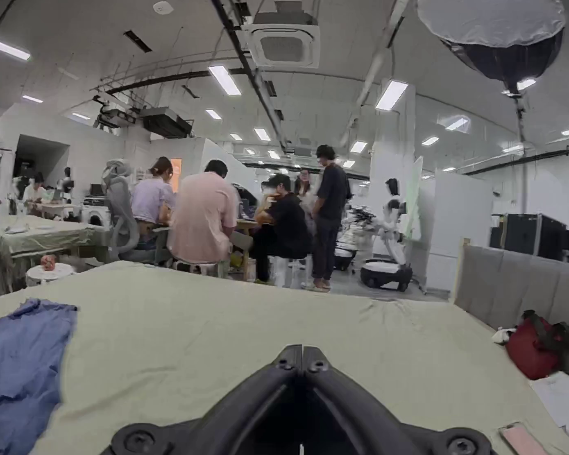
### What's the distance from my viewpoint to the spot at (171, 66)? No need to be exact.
4.8 meters

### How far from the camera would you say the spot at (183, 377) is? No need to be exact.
0.4 meters

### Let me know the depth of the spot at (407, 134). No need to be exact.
5.4 meters

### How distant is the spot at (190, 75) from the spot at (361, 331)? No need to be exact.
5.5 meters

